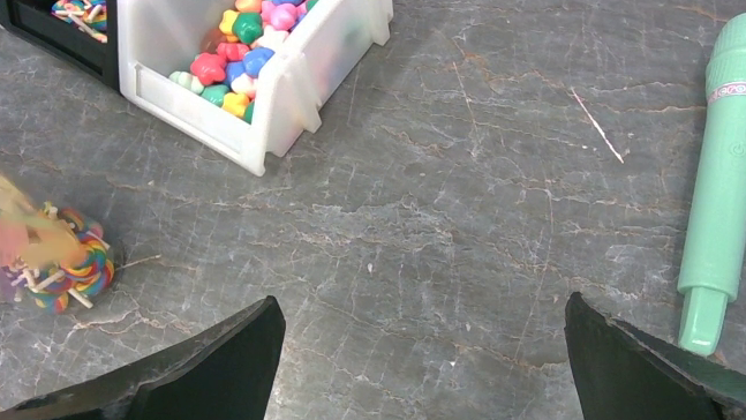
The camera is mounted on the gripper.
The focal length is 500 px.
the white bin near (173, 5) L-R distance from jaws (cm) ... left 17
forward distance from the gripper tips along the tool axis to the jar near (28, 253) (cm) ... 9
the jar near (28, 253) horizontal side vs hand ... left
